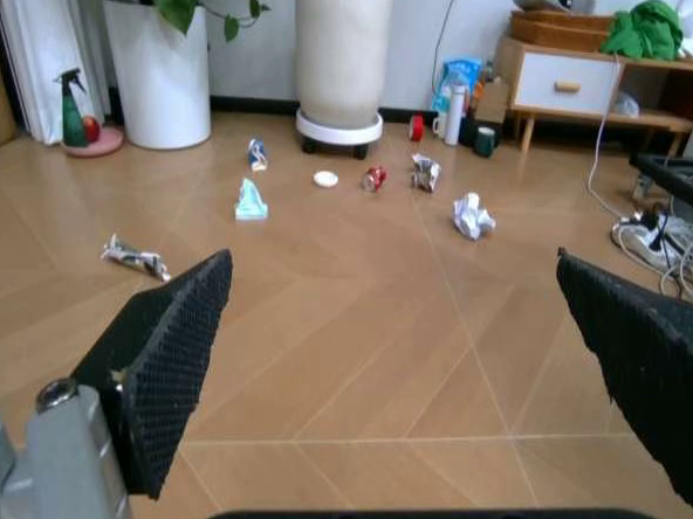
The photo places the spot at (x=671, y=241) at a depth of 4 ft.
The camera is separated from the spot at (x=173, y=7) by 4 ft.
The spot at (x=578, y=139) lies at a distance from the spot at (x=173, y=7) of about 7 ft.
